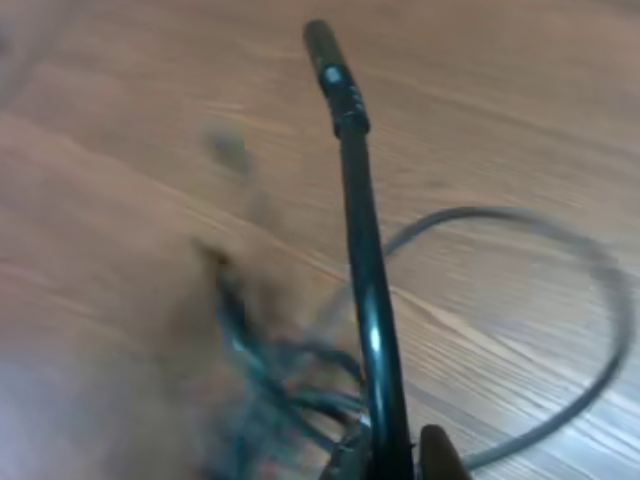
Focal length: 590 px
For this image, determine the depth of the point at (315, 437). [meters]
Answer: 0.526 m or so.
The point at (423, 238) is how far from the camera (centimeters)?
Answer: 56.7 cm.
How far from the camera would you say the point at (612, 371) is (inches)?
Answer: Maybe 17.9 in.
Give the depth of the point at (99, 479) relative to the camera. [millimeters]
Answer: 606 mm.
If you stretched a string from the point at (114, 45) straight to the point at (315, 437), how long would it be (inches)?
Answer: I get 24.5 in.
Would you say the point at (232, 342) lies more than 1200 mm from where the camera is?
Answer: no
